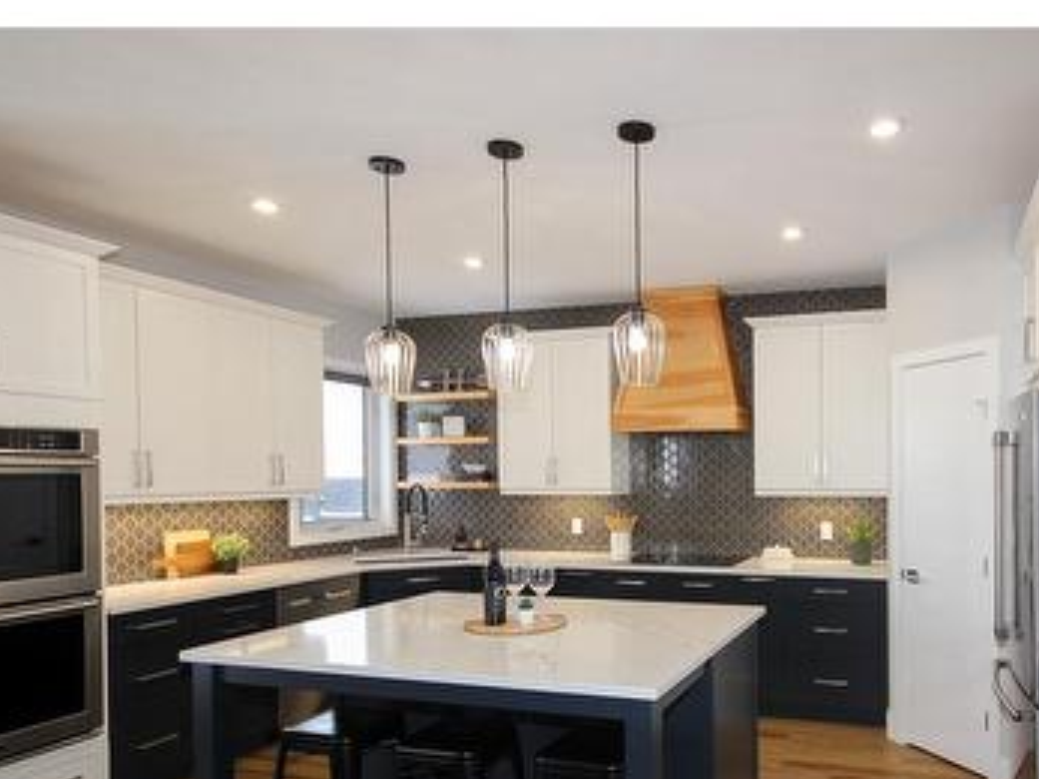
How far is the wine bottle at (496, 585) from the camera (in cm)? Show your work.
Edges: (495, 544), (495, 626)
Actual size: about 28.2 cm
Size in the image = 626 - 544 = 82 px
Focal length: about 950 px
Depth = focal length * actual size / size in the image = 950 * 28.2 / 82 = 326.7 cm
